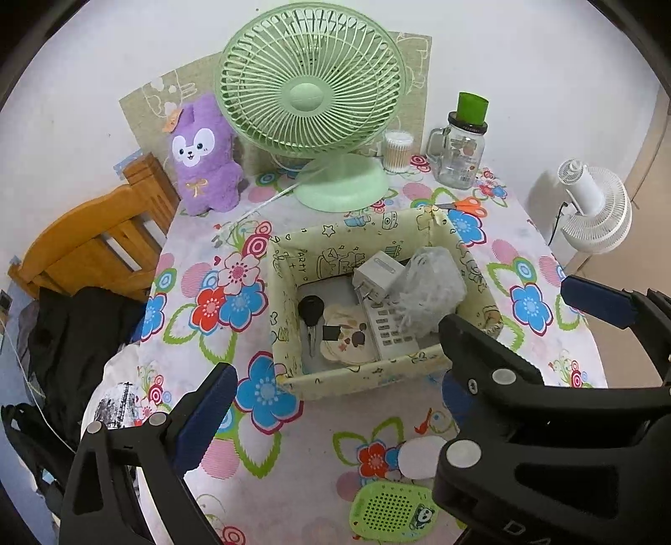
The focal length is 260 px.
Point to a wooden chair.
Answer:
(92, 247)

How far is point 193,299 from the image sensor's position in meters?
0.34

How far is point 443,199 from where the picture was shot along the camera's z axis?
0.42m

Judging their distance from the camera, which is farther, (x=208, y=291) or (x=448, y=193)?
(x=448, y=193)

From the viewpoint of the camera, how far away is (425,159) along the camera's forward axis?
491 millimetres

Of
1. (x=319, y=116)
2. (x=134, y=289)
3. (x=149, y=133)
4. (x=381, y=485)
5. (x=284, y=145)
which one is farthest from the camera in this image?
(x=134, y=289)

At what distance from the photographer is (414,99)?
392 millimetres

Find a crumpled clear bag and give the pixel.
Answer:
[432, 285]

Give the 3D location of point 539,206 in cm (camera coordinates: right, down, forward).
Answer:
(73.1, -31.3, 68.2)

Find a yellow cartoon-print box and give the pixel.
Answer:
(289,289)

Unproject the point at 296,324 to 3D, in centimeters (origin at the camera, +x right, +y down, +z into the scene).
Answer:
(-4.3, 3.3, 26.6)

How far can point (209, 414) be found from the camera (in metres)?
0.08

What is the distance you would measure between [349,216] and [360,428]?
0.31m

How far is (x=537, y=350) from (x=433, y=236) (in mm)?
215

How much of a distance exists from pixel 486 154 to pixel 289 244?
0.58 metres

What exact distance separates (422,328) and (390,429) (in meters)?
0.11

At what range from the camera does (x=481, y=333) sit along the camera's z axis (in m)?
0.08

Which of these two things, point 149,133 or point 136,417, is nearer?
point 136,417

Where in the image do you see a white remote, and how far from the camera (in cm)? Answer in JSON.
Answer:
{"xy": [388, 331], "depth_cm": 26.2}

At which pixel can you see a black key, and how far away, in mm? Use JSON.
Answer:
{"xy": [311, 312], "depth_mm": 307}

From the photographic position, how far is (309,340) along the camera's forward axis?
0.29 meters

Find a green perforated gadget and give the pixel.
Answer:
(392, 512)

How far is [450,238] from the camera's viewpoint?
9.94 inches
